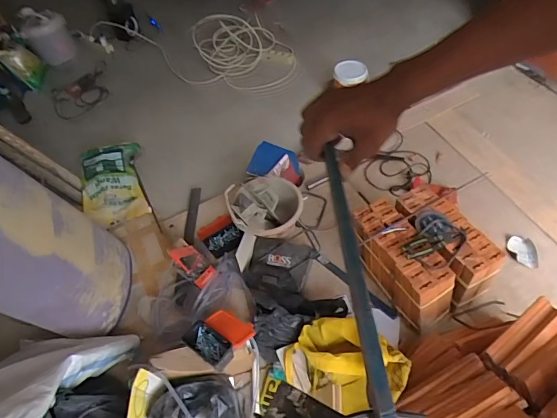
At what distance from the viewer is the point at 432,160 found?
169.7 centimetres

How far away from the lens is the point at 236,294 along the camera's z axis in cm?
141.0

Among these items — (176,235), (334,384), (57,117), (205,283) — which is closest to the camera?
(334,384)

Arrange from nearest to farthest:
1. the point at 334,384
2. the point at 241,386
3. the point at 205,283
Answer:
the point at 334,384 < the point at 241,386 < the point at 205,283

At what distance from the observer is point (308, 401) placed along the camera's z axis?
0.303 m

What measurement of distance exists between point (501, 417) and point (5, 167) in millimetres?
1340

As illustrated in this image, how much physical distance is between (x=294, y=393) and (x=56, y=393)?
954 mm

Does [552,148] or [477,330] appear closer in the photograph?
[477,330]

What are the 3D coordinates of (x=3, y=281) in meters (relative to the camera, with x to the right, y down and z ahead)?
(-0.703, 0.184, 1.048)

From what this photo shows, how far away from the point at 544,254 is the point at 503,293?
0.226 meters

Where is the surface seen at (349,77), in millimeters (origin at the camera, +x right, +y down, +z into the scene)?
(326, -602, 1881)

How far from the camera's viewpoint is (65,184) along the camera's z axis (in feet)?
5.303

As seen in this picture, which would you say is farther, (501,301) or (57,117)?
(57,117)

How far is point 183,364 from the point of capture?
1.126 meters

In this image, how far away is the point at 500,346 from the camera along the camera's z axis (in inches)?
38.12

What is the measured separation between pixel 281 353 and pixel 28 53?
209.9 centimetres

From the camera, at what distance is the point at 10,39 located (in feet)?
7.057

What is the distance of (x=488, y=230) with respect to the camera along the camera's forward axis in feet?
4.751

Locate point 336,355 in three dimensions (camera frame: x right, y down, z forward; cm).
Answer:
(15.7, 39.8, 110.9)

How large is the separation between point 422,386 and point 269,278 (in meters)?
0.547

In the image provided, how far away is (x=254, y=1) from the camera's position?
2.272 m

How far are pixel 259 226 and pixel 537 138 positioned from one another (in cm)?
123.7

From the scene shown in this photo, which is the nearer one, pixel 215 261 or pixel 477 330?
pixel 477 330
